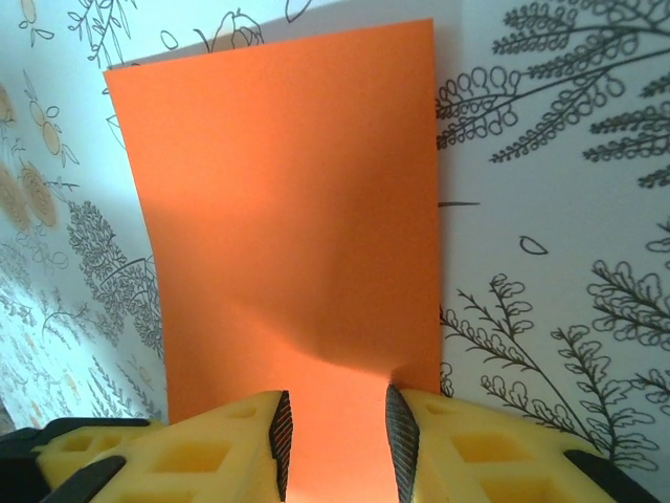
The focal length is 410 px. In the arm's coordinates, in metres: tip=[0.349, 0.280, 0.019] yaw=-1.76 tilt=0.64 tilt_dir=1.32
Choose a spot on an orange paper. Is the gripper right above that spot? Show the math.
Orange paper: at (285, 159)
Spot straight below the gripper: (356, 392)
Gap right in the image ≈ -0.016 m
Gap up in the image ≈ 0.054 m
Image right, in the arm's axes = (cos(yaw), sin(yaw)) = (cos(-1.76), sin(-1.76)) = (-0.188, -0.982)
Image up, in the arm's axes = (-sin(yaw), cos(yaw)) = (0.982, -0.188)
Move = gap right × image right + gap up × image up = -0.016 × (-0.188, -0.982) + 0.054 × (0.982, -0.188) = (0.056, 0.006) m
Goal = tip + move = (0.349, 0.280) + (0.056, 0.006) = (0.405, 0.286) m
Length of the move = √(0.056² + 0.006²) = 0.056 m
Lined up (within 0.02 m)? 0.056 ≥ 0.02, so no
